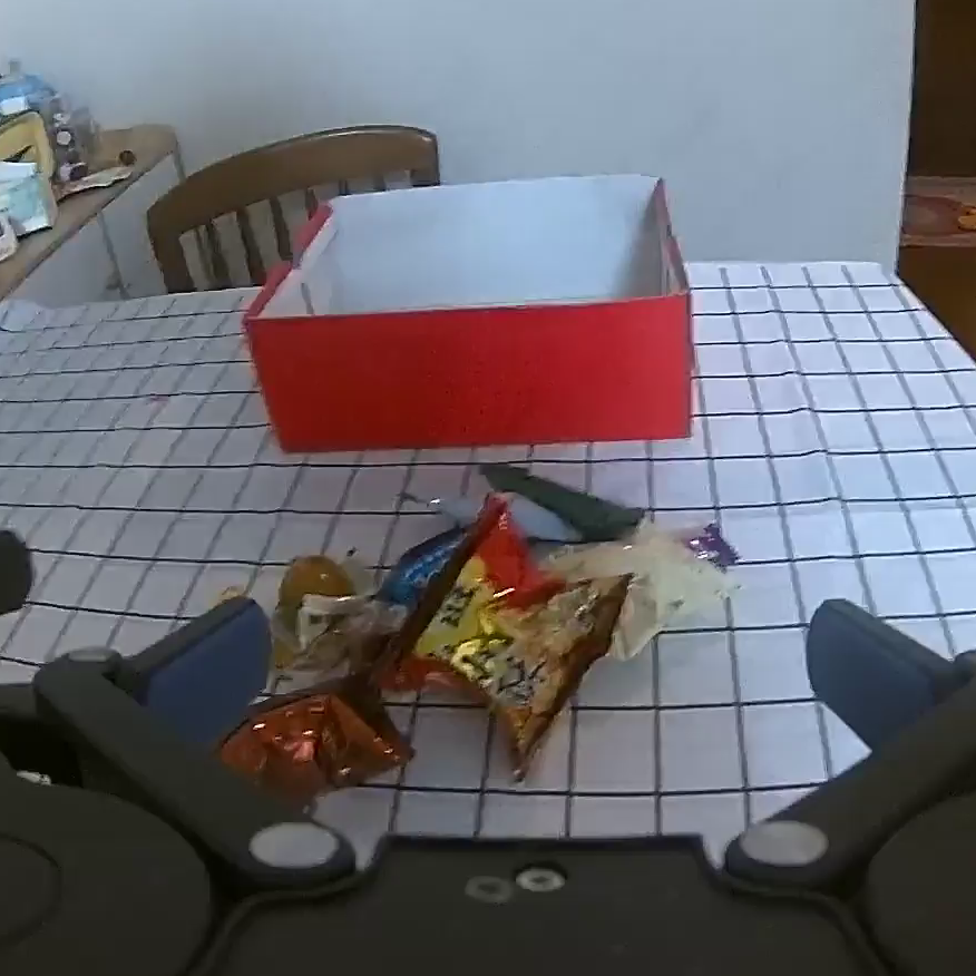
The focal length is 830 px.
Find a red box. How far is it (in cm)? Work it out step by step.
Pixel: (464, 315)
Opposite edges: (244, 324), (688, 305)
Apparent size = √((688 - 244)² + (324 - 305)²) = 444 px
Real size ≈ 27.2 cm
Depth = focal length · real size / apparent size = 830 · 27.2 / 444 = 50.8 cm
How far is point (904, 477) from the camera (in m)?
0.485
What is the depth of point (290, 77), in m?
1.268
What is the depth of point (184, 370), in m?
0.671
